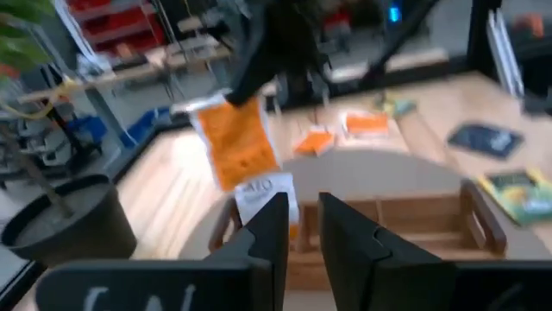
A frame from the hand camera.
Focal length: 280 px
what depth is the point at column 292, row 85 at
617 millimeters
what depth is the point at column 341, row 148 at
456 millimeters
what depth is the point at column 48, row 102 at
2232 millimeters
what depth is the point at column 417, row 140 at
425 millimeters
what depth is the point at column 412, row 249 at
62 millimeters
